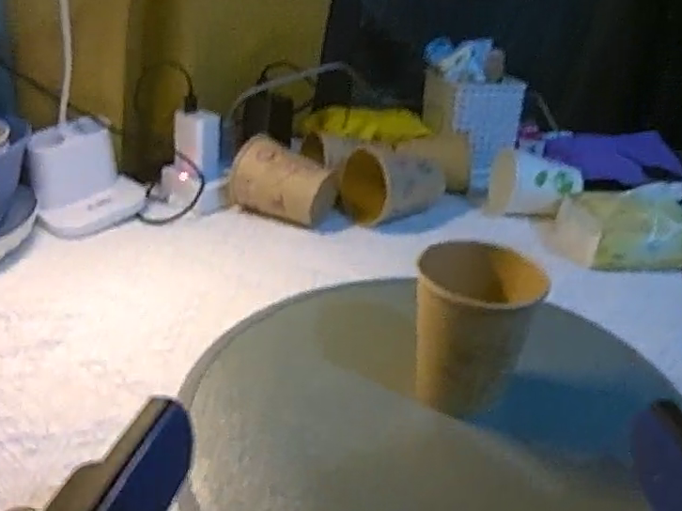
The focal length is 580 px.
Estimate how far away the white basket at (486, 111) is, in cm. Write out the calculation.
Real size ≈ 10.6 cm
Edges: (431, 127), (517, 136)
Size in pixels = √((517 - 431)² + (136 - 127)²) = 86 px
Distance = focal length · real size / size in pixels = 580 · 10.6 / 86 = 71.5 cm
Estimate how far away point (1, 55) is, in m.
0.402
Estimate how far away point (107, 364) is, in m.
0.309
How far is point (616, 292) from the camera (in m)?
0.475
